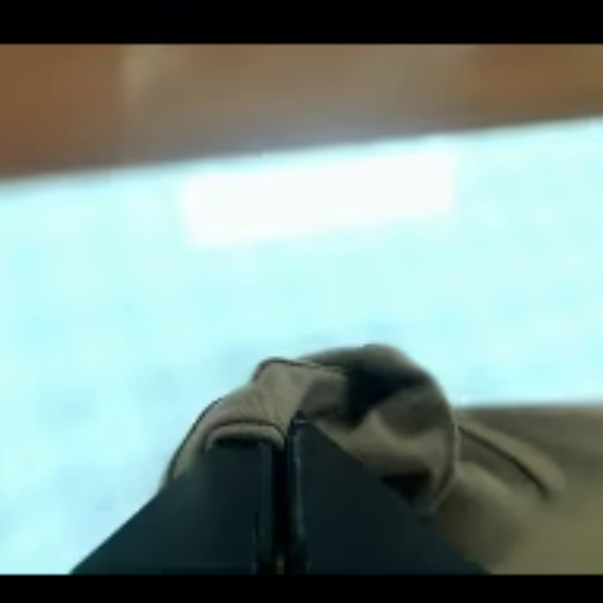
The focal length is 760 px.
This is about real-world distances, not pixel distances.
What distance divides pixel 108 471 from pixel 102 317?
140 mm

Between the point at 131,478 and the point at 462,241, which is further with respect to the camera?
the point at 462,241

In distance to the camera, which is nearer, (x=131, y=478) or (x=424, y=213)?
(x=131, y=478)

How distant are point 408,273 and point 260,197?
0.166 meters

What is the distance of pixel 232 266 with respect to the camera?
0.711 m

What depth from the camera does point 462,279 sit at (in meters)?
0.770

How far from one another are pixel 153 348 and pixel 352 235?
238 mm

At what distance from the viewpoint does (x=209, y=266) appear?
0.706m

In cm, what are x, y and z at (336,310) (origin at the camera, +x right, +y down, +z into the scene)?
(3.3, 0.9, 71.3)

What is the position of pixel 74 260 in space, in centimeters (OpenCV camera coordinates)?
(-20.0, -3.6, 66.7)

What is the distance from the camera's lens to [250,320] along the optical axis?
68.3 cm

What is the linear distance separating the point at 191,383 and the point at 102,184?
8.54 inches

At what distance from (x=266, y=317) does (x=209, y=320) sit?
0.172 feet

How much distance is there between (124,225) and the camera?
698 mm

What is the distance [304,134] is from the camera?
795 millimetres

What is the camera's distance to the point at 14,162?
0.676 m

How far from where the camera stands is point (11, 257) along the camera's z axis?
0.648 metres

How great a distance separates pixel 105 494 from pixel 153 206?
0.916 feet

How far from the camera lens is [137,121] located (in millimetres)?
709

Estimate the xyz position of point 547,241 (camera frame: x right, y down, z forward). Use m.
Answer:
(0.267, -0.065, 0.829)
